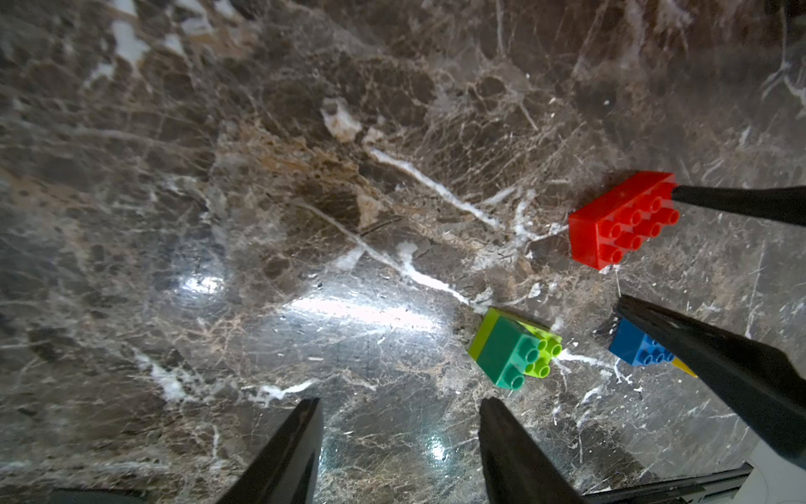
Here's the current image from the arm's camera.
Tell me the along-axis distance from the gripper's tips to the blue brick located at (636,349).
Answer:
9.9 cm
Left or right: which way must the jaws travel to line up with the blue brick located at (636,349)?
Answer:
Right
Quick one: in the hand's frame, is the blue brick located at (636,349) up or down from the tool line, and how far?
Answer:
Down by 7.2 cm
